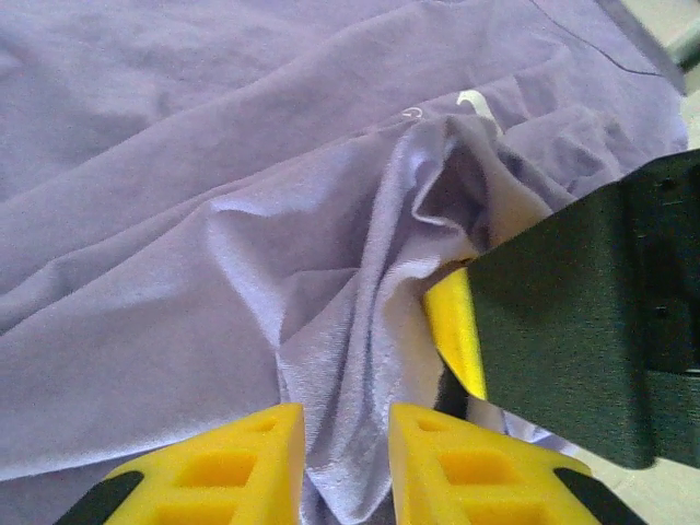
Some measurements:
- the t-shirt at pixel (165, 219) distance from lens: 14.8 cm
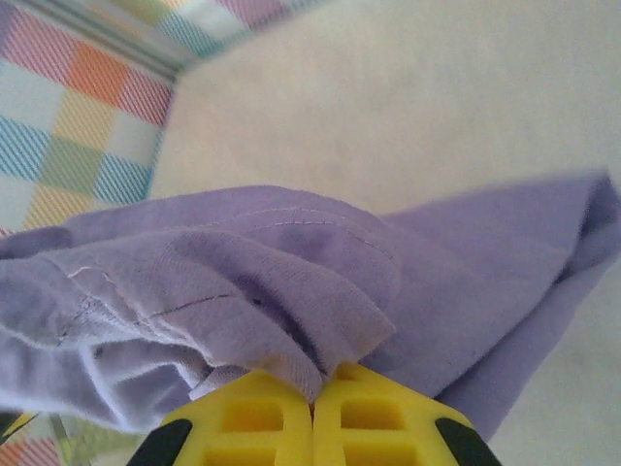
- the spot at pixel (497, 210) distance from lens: 24.4 cm
